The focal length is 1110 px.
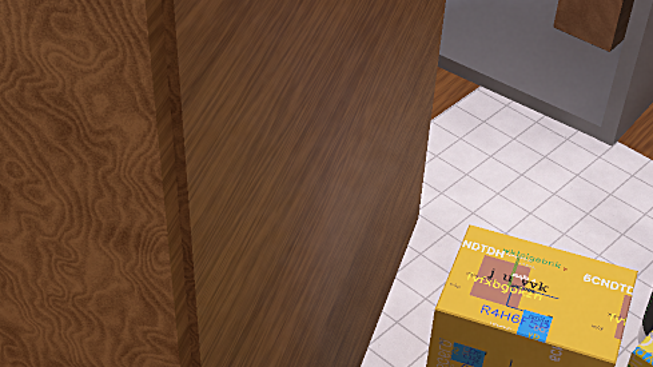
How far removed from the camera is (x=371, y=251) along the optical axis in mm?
686

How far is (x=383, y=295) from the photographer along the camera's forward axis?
784mm

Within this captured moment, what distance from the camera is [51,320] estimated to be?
14.97 inches

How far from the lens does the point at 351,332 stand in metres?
0.687

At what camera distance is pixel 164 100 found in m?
0.302

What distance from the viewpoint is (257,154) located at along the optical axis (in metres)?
0.389

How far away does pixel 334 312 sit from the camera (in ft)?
2.007

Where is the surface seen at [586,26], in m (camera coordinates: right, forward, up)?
(0.233, 1.011, 0.141)

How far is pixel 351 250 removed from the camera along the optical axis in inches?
24.30

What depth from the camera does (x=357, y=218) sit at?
0.609 metres
